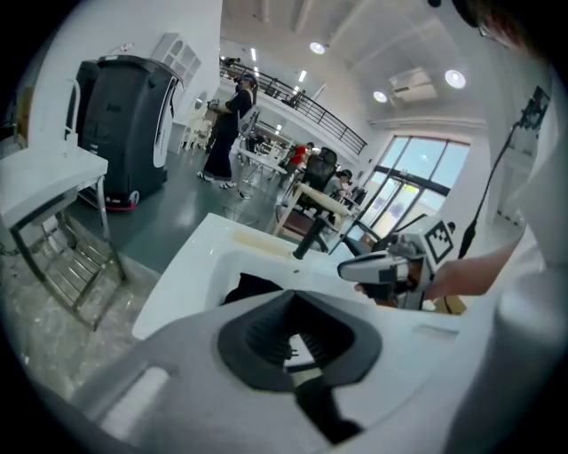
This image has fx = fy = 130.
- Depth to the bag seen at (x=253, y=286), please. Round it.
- That's 40 cm.
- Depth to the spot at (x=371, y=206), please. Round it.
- That's 474 cm.
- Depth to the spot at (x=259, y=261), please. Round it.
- That's 42 cm.
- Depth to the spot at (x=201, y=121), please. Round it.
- That's 256 cm.
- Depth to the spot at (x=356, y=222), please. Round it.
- That's 115 cm.
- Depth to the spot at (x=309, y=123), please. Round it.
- That's 459 cm.
